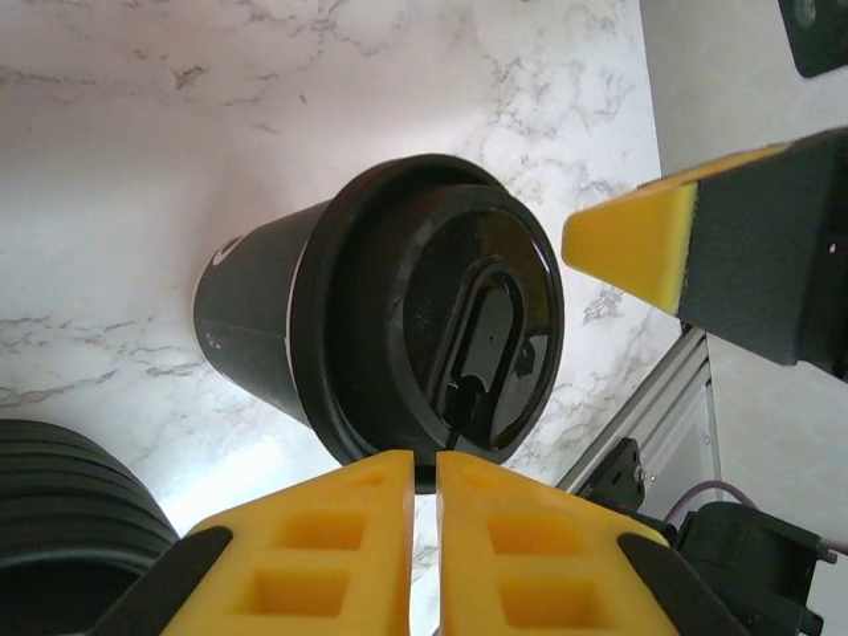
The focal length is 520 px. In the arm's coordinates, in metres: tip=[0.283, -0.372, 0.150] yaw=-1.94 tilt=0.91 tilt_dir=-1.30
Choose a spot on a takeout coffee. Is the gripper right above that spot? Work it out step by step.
Takeout coffee: at (399, 319)
Going straight down, the gripper lands at: (346, 449)
Gap right in the image ≈ 0.004 m
Gap up in the image ≈ 0.028 m
Image right, in the arm's axes = (cos(yaw), sin(yaw)) = (cos(-1.94), sin(-1.94)) = (-0.361, -0.933)
Image up, in the arm's axes = (-sin(yaw), cos(yaw)) = (0.933, -0.361)
Move = gap right × image right + gap up × image up = 0.004 × (-0.361, -0.933) + 0.028 × (0.933, -0.361) = (0.025, -0.014) m
Target = tip + move = (0.283, -0.372) + (0.025, -0.014) = (0.308, -0.386) m
Distance to move = √(0.025² + (-0.014)²) = 0.029 m
Lined up (within 0.02 m)? 0.029 ≥ 0.02, so no
